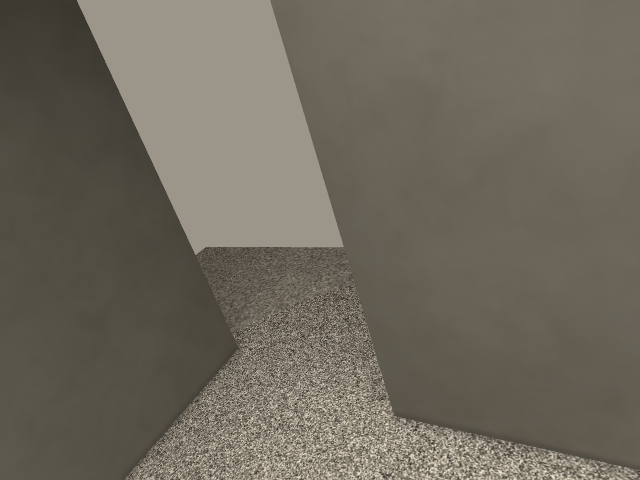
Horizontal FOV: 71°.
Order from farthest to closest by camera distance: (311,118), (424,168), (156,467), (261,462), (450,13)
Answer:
1. (156,467)
2. (261,462)
3. (311,118)
4. (424,168)
5. (450,13)

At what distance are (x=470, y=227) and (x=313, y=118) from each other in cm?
53.4

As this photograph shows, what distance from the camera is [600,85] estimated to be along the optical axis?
3.026ft

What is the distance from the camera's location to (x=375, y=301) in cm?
153.5

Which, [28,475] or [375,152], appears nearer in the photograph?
[375,152]

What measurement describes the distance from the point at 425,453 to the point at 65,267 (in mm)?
1519

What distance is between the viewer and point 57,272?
1.70 meters

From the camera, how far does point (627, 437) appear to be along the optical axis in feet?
4.38

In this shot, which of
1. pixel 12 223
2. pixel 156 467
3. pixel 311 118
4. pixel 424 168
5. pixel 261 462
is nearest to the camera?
pixel 424 168

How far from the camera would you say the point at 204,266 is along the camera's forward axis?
3649 mm

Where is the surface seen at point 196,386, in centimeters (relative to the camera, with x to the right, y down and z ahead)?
(-62.3, 73.9, 226.3)

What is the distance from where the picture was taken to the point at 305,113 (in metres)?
1.28

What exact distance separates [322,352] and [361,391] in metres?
0.36

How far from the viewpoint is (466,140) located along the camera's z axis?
1109mm

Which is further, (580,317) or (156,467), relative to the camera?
(156,467)

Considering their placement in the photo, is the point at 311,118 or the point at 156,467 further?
the point at 156,467

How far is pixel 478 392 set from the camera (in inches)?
60.11

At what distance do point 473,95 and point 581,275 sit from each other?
53.8cm

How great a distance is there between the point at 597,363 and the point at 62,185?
190.2 centimetres

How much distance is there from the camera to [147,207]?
2.03 meters

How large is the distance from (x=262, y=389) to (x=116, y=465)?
683 mm

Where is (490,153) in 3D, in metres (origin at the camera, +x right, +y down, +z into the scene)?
(0.417, -0.212, 1.097)

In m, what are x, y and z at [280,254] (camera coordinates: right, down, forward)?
(-0.303, 0.111, 3.443)
